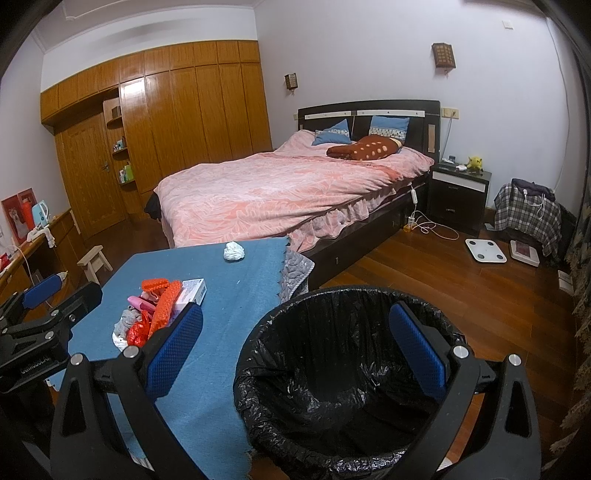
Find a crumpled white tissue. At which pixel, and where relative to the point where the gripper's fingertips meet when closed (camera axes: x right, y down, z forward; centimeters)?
(233,252), offset (-16.3, -1.0, 43.8)

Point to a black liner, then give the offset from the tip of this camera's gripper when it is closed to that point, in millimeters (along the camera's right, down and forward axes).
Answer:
[340,373], offset (86, 227, 267)

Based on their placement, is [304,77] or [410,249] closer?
[410,249]

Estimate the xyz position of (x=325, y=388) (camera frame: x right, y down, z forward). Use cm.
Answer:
(5.8, 29.5, 38.5)

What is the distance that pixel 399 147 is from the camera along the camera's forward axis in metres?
1.643

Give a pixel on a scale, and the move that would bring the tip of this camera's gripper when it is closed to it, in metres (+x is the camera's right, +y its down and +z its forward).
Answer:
[484, 249], offset (1.316, 0.016, 1.059)

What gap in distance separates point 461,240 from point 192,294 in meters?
1.710

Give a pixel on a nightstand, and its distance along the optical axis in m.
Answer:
(460,195), 1.351 m

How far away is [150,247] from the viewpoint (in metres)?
1.922

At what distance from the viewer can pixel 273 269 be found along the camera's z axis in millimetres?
536

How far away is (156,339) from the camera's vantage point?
7.5 centimetres

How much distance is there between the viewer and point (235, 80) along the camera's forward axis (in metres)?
2.794

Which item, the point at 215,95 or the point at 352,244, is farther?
the point at 215,95

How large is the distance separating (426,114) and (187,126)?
2.995 meters

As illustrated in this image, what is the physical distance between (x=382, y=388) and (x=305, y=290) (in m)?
0.465

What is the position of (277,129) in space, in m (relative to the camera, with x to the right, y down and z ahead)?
(-0.309, -1.833, 3.352)

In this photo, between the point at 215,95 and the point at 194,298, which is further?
the point at 215,95

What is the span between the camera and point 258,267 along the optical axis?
546 millimetres

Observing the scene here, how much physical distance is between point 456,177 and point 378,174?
71.1 centimetres

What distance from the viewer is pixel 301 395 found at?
0.369 meters

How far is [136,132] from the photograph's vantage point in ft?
7.275
